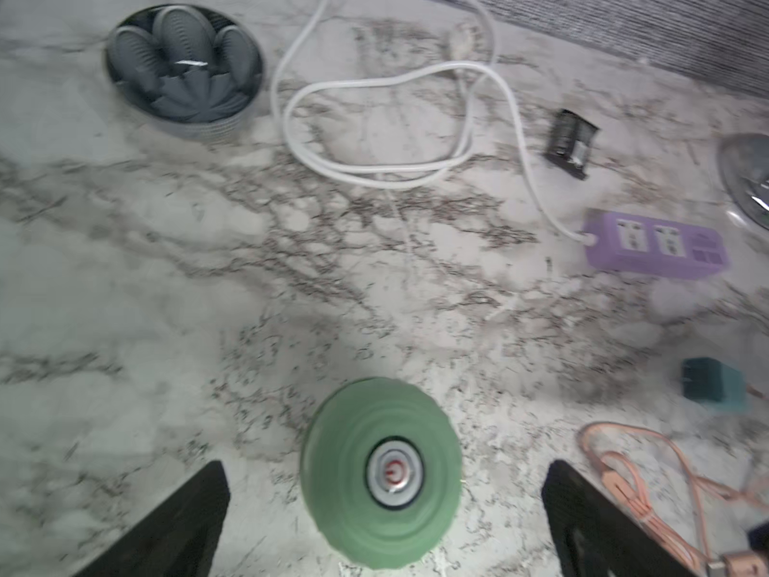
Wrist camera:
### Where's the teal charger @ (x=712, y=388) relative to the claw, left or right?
Right.

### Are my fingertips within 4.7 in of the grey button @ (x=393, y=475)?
Yes.

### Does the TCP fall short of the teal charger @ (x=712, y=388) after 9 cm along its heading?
Yes.

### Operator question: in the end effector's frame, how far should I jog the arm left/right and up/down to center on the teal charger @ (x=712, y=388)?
Right by 12.6 in, then down by 5.0 in.

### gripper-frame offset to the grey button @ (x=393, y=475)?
Right by 0.2 in, then down by 1.7 in, then forward by 1.2 in.

